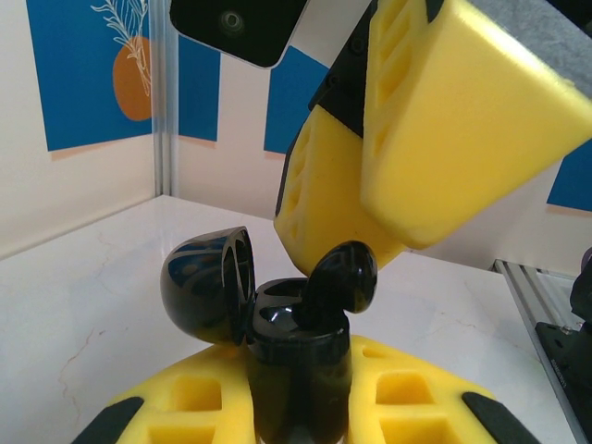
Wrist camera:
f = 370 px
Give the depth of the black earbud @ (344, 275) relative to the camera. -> 75 mm
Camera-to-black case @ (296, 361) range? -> 61 mm
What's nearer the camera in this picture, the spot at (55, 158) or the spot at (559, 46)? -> the spot at (559, 46)
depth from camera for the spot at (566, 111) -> 56 mm
